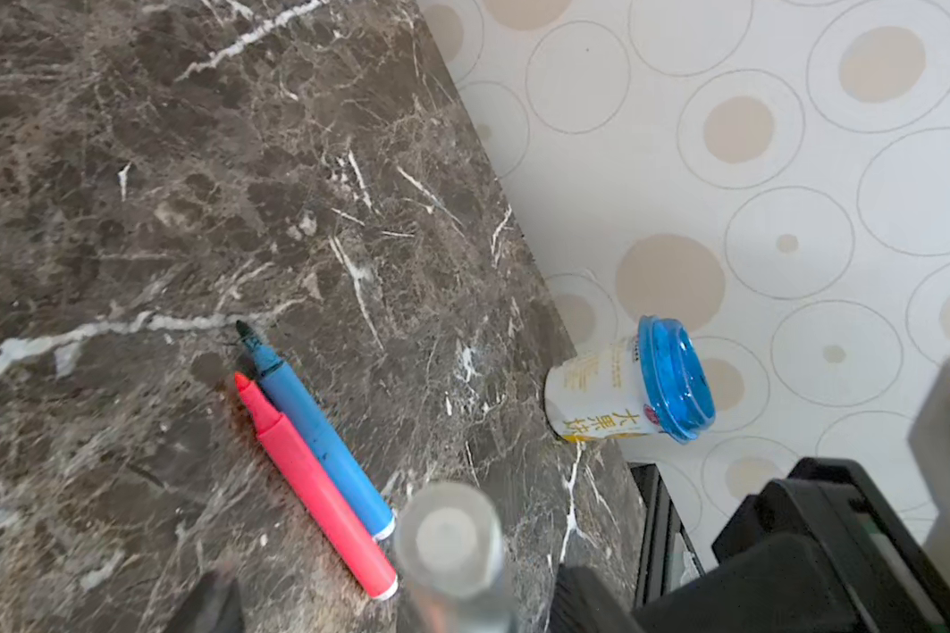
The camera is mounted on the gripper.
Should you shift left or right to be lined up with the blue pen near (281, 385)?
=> left
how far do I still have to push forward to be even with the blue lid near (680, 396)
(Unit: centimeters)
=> about 29.1 centimeters
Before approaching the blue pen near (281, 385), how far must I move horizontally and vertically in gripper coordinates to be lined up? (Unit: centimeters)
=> left by 5.1 centimeters, down by 8.2 centimeters
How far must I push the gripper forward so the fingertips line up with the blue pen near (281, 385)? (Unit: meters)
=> about 0.157 meters
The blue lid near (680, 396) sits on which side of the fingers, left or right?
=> right
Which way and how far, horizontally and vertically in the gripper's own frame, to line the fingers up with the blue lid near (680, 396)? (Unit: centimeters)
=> right by 21.1 centimeters, down by 19.7 centimeters
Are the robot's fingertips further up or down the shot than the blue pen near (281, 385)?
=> down
